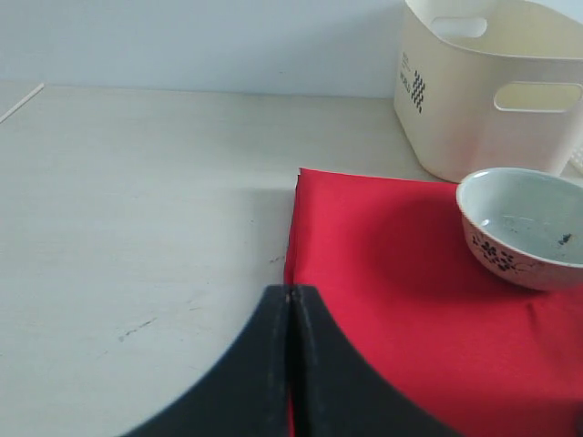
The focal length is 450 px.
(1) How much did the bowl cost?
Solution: I can't tell what the bowl cost from this photo.
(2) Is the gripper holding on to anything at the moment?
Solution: No, the dark gripper at the bottom of the view doesn't appear to be holding anything.
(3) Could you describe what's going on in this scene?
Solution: A pale tabletop fills most of the view, with a red cloth spread over its right side and a bowl with a patterned outside sitting on the cloth. Behind them is a cream-coloured bin with cut-out handles. A dark gripper reaches in from the bottom of the picture.
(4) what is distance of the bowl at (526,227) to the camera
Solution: about 14.7 inches
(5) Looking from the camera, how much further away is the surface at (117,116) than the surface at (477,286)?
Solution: about 9.5 inches
